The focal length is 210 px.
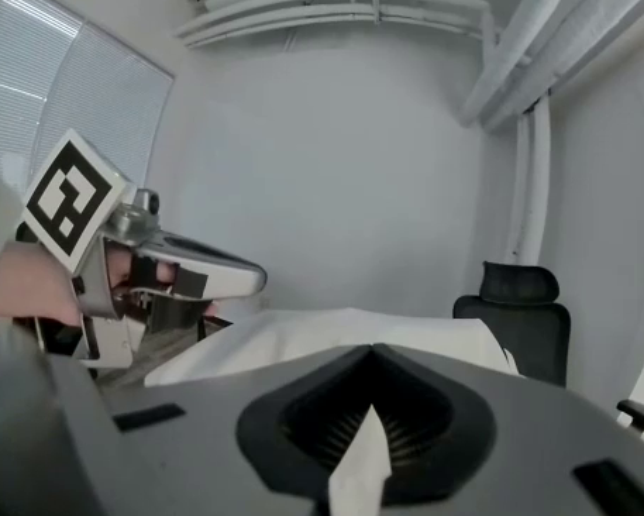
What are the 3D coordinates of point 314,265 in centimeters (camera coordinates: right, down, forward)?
(-5.6, 6.1, 168.2)

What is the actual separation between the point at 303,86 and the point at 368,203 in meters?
1.186

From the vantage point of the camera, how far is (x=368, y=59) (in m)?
1.315

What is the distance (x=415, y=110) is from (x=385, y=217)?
87.2 centimetres

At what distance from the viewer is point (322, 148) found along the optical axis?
1.537m

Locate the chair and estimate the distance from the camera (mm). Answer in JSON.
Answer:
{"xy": [520, 316], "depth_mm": 568}

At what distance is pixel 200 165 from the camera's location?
1.930 metres

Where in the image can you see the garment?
[336, 339]

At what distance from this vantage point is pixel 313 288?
171.4 centimetres

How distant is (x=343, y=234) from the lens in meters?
1.577

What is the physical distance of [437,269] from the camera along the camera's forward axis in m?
1.397

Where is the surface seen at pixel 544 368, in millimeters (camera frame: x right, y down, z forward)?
(747, 424, 455)

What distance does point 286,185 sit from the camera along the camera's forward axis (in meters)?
1.665

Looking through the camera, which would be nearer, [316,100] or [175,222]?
[316,100]

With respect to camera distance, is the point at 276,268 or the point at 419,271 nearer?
the point at 419,271

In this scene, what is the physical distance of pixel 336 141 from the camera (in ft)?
4.907

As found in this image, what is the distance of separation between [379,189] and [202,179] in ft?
5.553

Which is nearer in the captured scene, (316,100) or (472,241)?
(472,241)

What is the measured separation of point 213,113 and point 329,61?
124.6 cm
